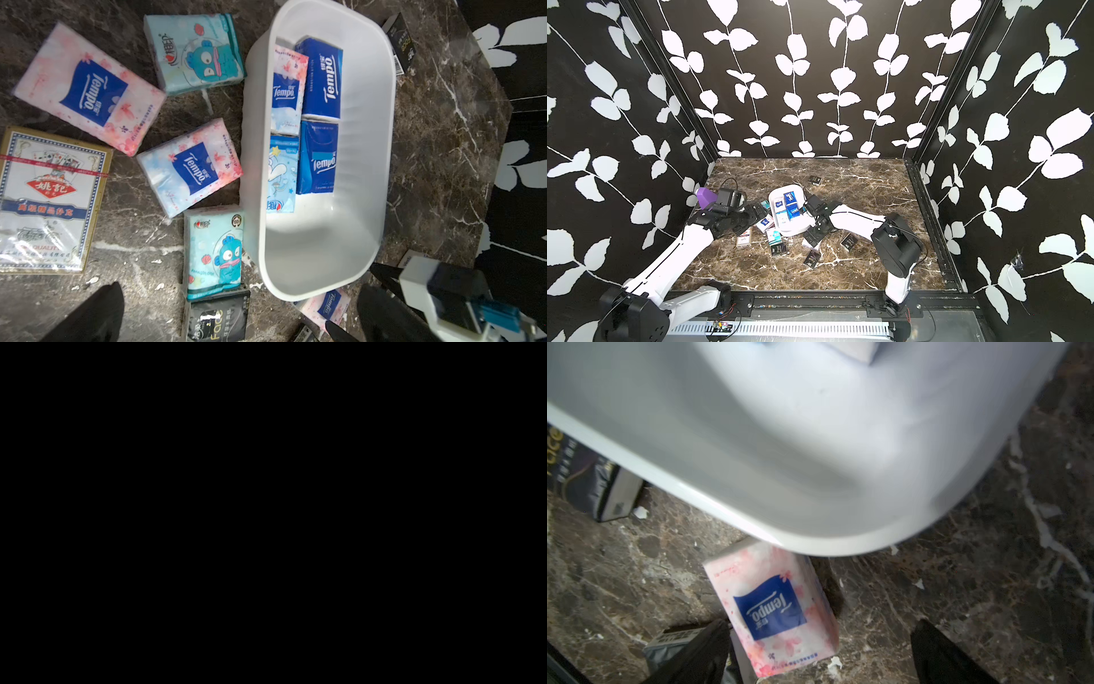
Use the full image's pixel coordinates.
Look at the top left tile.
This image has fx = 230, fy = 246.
nearest pick (the spot at (42, 328), the white storage box located at (382, 165))	the spot at (42, 328)
farther from viewpoint the spot at (144, 147) vs the spot at (455, 55)	the spot at (455, 55)
nearer to lens (the spot at (240, 245) / the spot at (127, 100))	the spot at (127, 100)
the spot at (492, 337) range from camera	22 centimeters
camera depth of the spot at (223, 140)	19 centimeters
measured distance the spot at (42, 328) to the white storage box located at (382, 165)	34 centimeters
